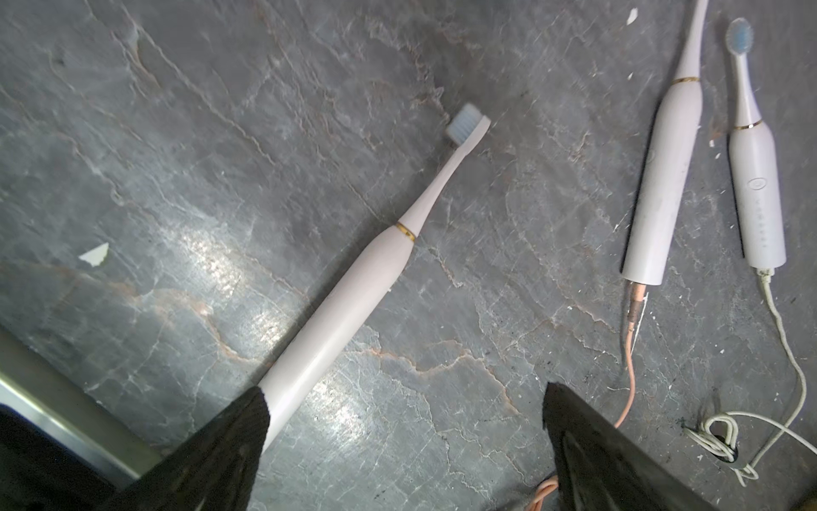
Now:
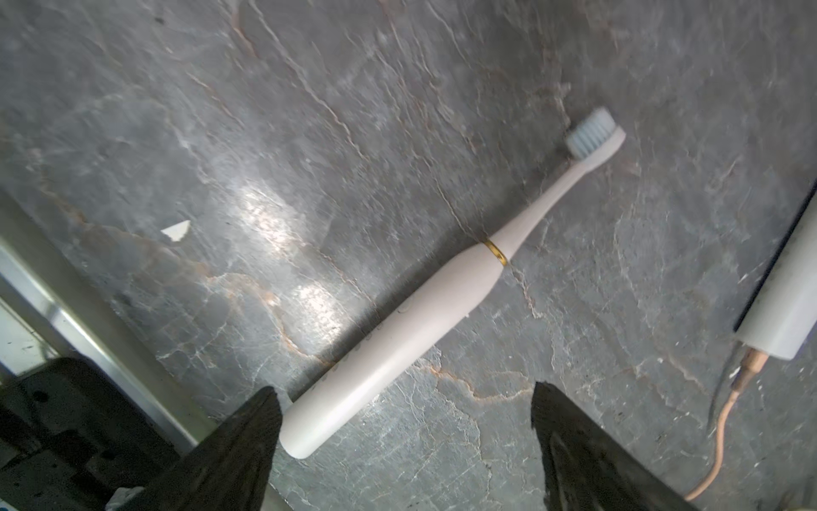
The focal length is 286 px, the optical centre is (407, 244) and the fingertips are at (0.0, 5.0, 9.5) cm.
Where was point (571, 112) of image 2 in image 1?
[448, 109]
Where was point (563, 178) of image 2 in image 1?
[449, 162]
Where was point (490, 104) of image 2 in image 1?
[380, 108]
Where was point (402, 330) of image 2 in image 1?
[332, 313]
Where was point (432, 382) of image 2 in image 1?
[376, 364]
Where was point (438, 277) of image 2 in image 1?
[358, 261]
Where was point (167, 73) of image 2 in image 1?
[71, 108]
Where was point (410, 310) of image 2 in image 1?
[337, 294]
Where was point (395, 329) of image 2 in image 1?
[325, 314]
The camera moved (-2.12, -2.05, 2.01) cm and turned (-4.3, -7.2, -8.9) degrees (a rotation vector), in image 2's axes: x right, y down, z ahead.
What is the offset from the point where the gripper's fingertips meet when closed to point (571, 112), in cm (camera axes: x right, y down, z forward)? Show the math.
Match in image 1: (448, 109)
Lens distortion: small
Corrected for the turn = (448, 109) rotated by (4.3, 7.2, 8.9) degrees = (512, 89)
Parallax in x = 512 - 571 = -59 px
Pixels from centre = 512 - 407 = 105 px
Depth = (focal length · move right - pixels from centre · move ahead) / parallax = (286 · (-2.12) - 105 · 2.01) / (-59) = (-606.32 - 211.05) / (-59) = -817.37 / (-59) = 13.9 cm
Right of the camera ≈ 8.0 cm
Down from the camera ≈ -6.0 cm
Offset = (right, down, depth) - fingertips = (8.0, -6.0, 13.9) - (0.0, 5.0, 9.5) = (8.0, -11.0, 4.4) cm
Would closing now pinch that exact spot? no
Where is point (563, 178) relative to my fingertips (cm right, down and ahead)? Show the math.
Match in image 1: (449, 162)
Lens distortion: small
Corrected for the turn = (449, 162) rotated by (4.3, 7.2, 8.9) degrees = (503, 146)
Parallax in x = 503 - 563 = -60 px
Pixels from centre = 503 - 407 = 96 px
Depth = (focal length · move right - pixels from centre · move ahead) / parallax = (286 · (-2.12) - 96 · 2.01) / (-60) = (-606.32 - 192.96) / (-60) = -799.28 / (-60) = 13.3 cm
Right of the camera ≈ 7.2 cm
Down from the camera ≈ -2.9 cm
Offset = (right, down, depth) - fingertips = (7.2, -2.9, 13.3) - (0.0, 5.0, 9.5) = (7.2, -7.9, 3.8) cm
Would closing now pinch that exact spot? no
